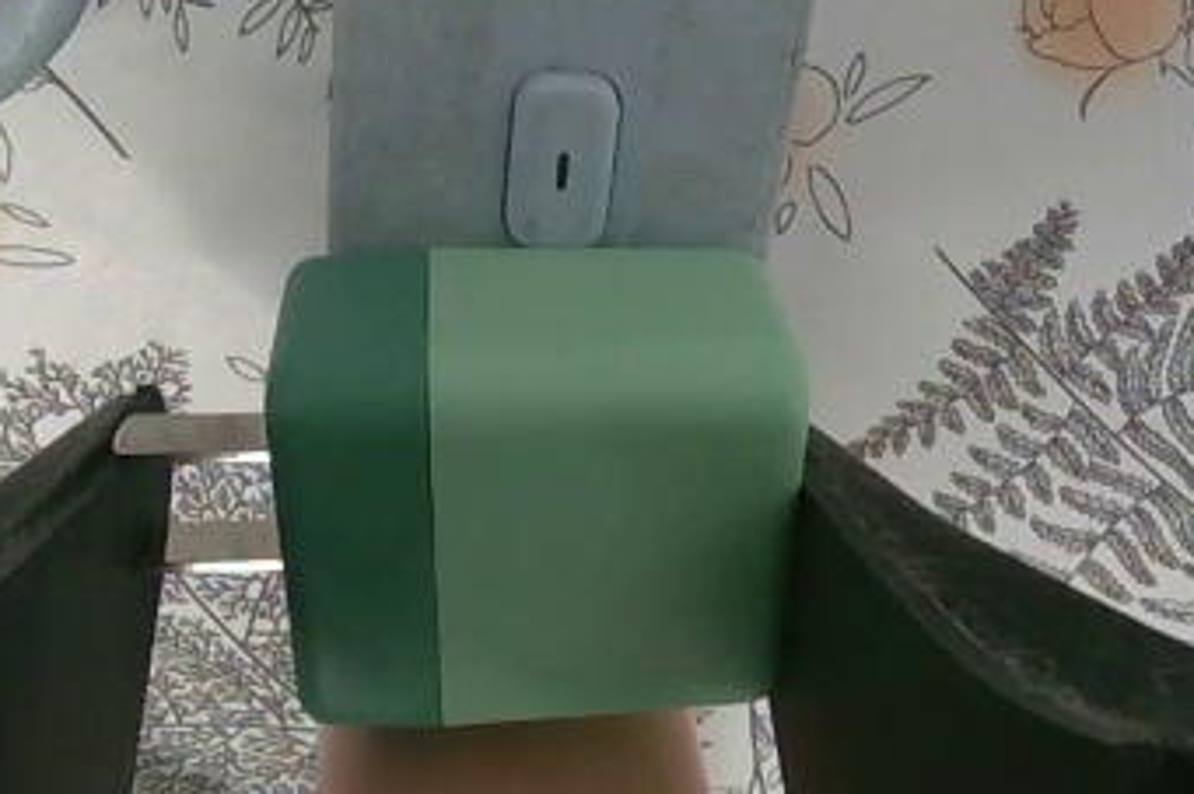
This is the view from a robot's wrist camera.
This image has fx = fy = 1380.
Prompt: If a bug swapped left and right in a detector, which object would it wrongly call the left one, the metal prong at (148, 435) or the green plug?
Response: the green plug

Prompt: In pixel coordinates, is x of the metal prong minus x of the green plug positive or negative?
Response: negative

